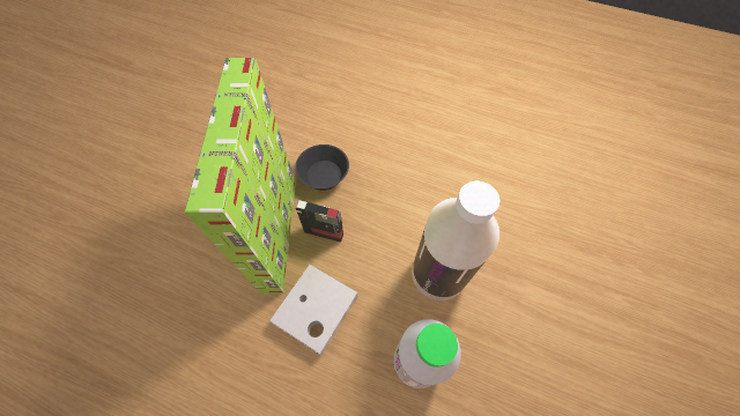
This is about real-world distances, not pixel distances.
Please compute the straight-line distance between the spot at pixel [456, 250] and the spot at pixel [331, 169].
245 millimetres
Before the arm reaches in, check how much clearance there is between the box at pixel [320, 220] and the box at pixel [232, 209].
18 millimetres
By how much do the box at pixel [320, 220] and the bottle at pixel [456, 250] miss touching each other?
91 millimetres
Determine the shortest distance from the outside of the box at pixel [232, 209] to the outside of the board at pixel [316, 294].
10 millimetres
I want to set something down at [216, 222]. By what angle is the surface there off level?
90°
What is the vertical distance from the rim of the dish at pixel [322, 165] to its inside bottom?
20 millimetres
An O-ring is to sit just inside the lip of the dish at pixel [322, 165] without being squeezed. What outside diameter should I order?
65 millimetres
